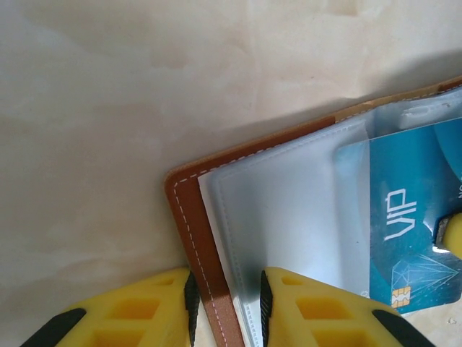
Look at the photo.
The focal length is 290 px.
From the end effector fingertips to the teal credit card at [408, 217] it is 0.070m.
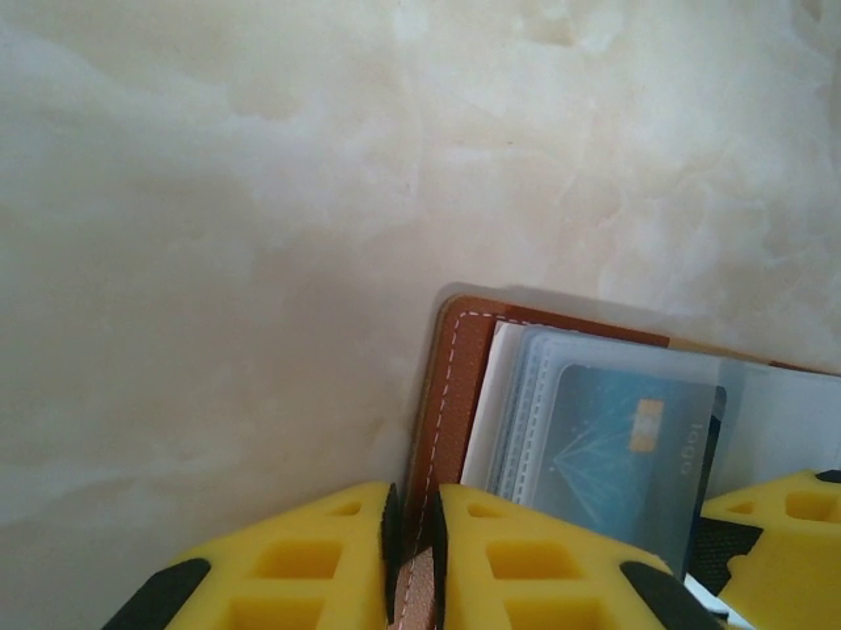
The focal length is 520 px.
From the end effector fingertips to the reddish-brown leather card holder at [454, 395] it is 0.022m.
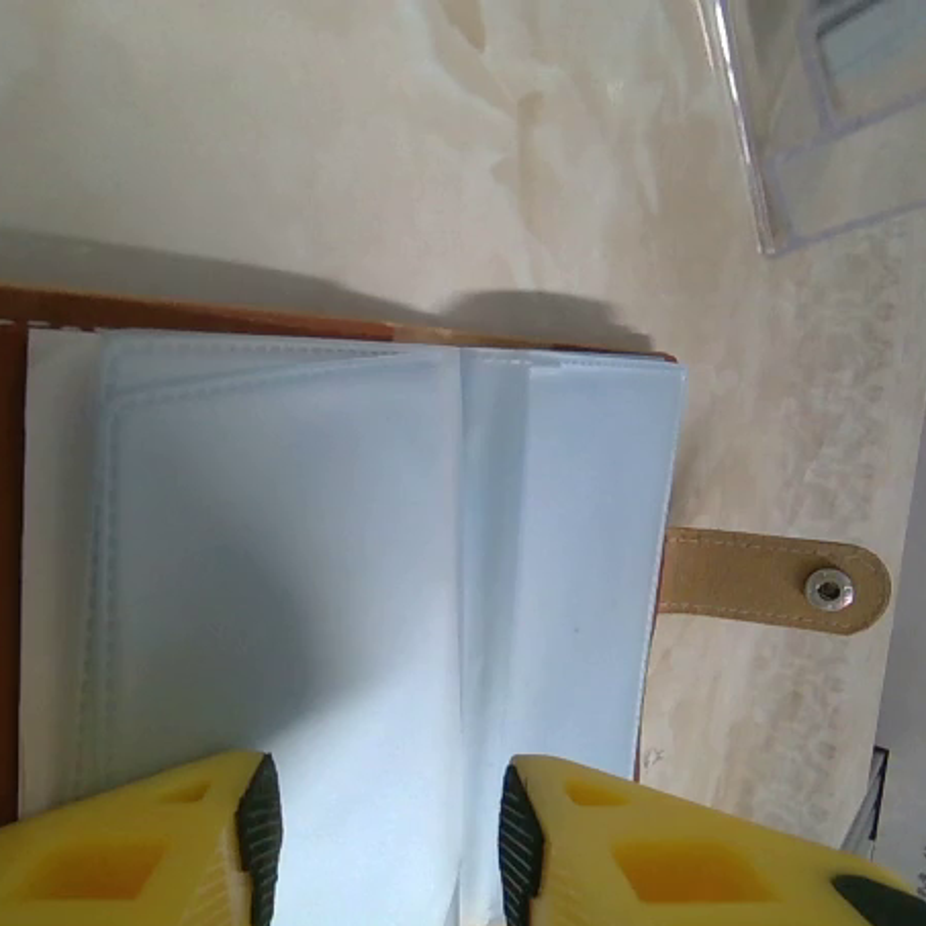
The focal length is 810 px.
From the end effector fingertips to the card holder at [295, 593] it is 0.026m.
